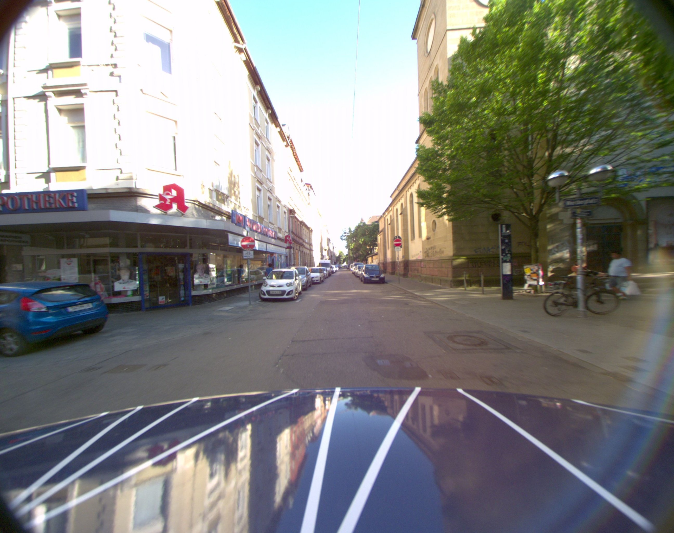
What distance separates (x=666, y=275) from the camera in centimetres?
1005

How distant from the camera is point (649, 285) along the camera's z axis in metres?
9.18

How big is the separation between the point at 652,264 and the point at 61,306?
22474mm

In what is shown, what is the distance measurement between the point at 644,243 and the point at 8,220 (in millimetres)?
24942

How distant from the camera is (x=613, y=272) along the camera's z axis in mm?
8070

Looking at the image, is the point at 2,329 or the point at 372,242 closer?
the point at 2,329

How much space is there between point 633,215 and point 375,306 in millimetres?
14140

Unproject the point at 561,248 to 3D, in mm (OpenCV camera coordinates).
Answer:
(11116, -1005, 11775)

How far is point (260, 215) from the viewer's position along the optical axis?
705 inches

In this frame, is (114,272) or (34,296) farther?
(114,272)

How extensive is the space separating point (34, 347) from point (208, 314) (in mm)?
4129

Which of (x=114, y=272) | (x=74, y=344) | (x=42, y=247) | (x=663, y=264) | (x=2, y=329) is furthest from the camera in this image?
(x=663, y=264)

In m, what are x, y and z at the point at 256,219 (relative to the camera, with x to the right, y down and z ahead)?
(-5.74, -3.47, 16.59)

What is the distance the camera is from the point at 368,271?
19.4 metres

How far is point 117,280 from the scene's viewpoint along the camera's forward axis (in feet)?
27.3

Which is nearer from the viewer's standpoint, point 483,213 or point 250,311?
point 250,311

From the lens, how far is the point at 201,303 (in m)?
10.2

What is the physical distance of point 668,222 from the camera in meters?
11.6

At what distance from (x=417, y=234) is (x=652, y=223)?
12.2 meters

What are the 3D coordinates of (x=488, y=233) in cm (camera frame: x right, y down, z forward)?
(807, -191, 1275)

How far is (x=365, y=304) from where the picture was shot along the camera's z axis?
362 inches

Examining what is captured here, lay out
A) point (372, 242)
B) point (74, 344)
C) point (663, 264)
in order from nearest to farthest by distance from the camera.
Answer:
point (74, 344), point (663, 264), point (372, 242)

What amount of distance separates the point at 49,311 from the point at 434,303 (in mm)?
10713
